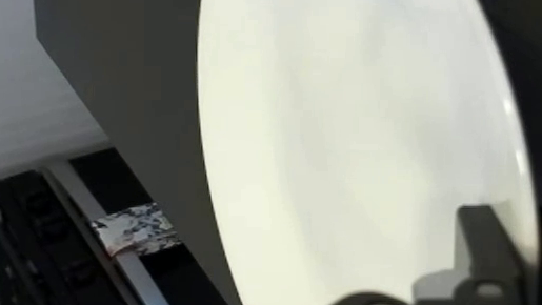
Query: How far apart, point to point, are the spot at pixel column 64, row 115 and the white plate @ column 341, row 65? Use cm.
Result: 175.6
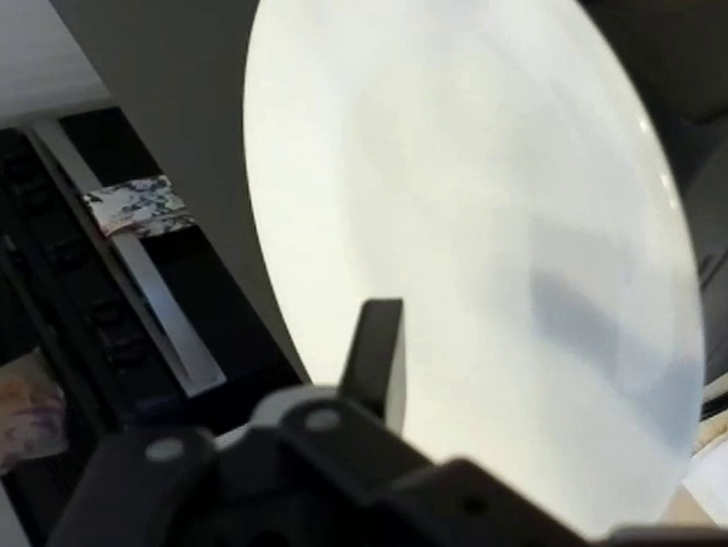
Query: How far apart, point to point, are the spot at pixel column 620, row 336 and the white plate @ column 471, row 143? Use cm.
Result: 5.4
